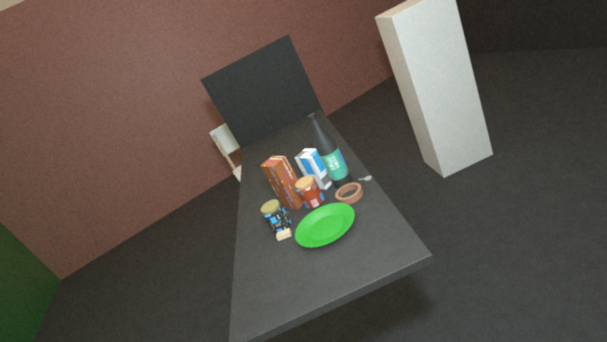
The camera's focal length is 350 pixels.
Q: what's the real distance the jar @ (309, 192) to the box @ (314, 167)
(in centimetres)
A: Approximately 12 cm.
Q: What distance separates the point at (561, 126) from the plate @ (324, 224) (centimetres)?
A: Approximately 211 cm.
Q: Give me the depth of the jar @ (309, 192). (in centimetres)
A: Approximately 126 cm.
Q: Depth to the plate @ (324, 224), please. (in centimetres)
A: Approximately 117 cm.
Q: Estimate how far from the lens the box @ (314, 167) is. (in centimetres)
A: Approximately 133 cm.
Q: Can you tell me which is farther away, the point at (460, 126) or the point at (264, 167)?
A: The point at (460, 126).
Q: Next: the point at (561, 126) or the point at (334, 136), which is closer to the camera?
A: The point at (334, 136).
